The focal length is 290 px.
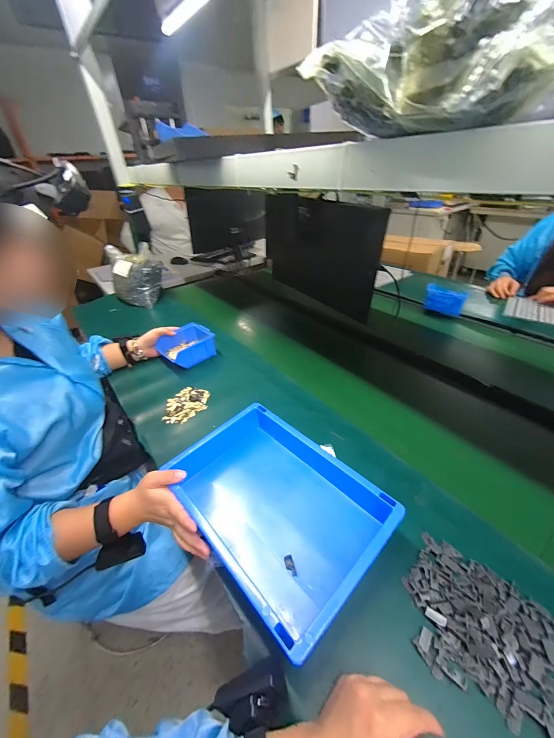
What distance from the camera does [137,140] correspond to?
3.201ft

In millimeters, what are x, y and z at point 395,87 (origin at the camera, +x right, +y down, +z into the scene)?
(117, -277, 282)

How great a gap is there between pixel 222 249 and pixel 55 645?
69.99 inches

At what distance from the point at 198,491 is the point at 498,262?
154.0cm

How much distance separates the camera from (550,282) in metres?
1.072

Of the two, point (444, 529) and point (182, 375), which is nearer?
point (444, 529)

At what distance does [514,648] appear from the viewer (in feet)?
1.006

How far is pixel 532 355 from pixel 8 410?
1.321 metres

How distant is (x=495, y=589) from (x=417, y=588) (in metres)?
0.091

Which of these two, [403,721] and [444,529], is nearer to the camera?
[403,721]

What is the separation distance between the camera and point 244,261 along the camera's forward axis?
1617mm

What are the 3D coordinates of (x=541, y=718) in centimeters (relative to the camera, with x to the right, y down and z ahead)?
(24.9, 33.0, 27.0)

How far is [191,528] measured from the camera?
38.2 cm

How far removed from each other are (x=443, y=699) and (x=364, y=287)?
80.2 cm

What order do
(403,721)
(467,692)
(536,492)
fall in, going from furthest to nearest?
(536,492) → (467,692) → (403,721)

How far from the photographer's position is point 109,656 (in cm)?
89.0

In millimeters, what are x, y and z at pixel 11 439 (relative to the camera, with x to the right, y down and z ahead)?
(-392, 103, 423)

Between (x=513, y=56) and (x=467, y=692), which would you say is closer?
(x=513, y=56)

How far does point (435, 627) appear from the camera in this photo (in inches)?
12.97

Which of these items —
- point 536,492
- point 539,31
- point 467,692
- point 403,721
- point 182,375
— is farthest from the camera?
point 182,375

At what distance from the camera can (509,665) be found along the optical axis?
29.9 centimetres

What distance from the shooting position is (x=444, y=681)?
300 millimetres

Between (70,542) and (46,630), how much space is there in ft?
2.936
